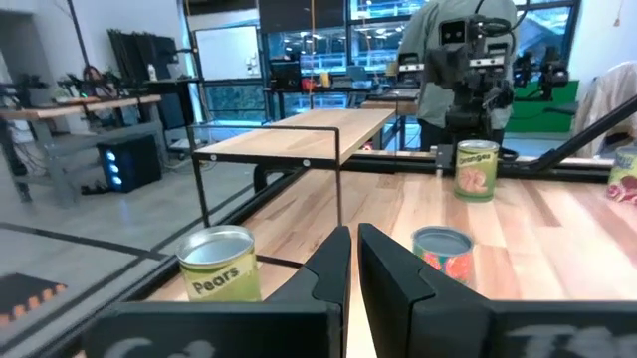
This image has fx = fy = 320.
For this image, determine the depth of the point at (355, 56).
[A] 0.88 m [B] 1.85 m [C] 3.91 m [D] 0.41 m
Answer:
[C]
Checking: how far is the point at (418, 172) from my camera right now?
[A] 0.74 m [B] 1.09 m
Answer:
[A]
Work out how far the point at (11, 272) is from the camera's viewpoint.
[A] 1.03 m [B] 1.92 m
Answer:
[B]
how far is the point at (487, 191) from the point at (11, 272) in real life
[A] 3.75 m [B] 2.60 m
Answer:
[B]
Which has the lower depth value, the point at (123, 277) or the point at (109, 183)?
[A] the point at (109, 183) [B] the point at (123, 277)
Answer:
[B]
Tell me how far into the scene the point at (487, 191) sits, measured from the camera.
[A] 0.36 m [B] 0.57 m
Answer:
[B]
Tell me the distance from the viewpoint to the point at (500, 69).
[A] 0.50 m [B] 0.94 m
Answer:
[A]
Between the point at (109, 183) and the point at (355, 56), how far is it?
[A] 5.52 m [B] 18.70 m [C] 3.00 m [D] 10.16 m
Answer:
[C]
